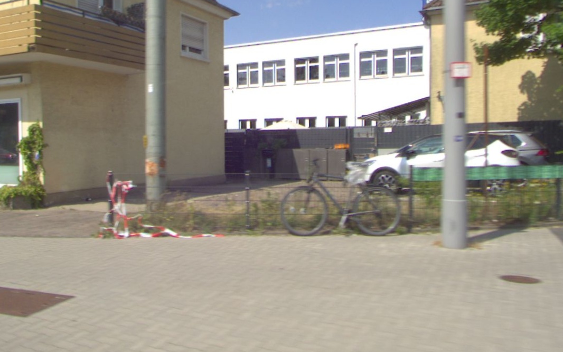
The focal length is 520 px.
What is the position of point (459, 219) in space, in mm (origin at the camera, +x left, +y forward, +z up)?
(-2282, 7053, -528)

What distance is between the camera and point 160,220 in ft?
27.3

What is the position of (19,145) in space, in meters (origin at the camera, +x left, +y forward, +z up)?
(6.53, 12.28, 0.73)

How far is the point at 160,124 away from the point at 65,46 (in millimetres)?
4526

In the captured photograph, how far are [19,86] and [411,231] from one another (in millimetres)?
10005

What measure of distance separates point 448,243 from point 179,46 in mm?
12601

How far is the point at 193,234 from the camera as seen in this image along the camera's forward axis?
26.1 feet

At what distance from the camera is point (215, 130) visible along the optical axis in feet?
64.0

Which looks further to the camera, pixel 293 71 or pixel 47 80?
pixel 293 71

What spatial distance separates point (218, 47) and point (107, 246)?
13.5 metres

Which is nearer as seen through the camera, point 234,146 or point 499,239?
point 499,239

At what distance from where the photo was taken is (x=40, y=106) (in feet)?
39.8

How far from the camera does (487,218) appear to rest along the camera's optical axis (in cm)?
863

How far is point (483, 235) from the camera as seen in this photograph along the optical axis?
8.03 m

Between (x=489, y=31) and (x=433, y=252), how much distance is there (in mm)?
11541

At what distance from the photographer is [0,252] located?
6.87 metres

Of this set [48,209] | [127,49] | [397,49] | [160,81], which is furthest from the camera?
[397,49]

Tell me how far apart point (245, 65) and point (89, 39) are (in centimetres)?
3807

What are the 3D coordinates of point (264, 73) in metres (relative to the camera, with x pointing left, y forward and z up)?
(1.68, 48.70, 9.31)

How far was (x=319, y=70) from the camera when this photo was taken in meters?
46.1

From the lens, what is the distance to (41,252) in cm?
690

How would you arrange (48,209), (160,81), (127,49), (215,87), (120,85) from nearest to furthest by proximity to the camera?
1. (160,81)
2. (48,209)
3. (127,49)
4. (120,85)
5. (215,87)

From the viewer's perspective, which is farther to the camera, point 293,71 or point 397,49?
point 293,71
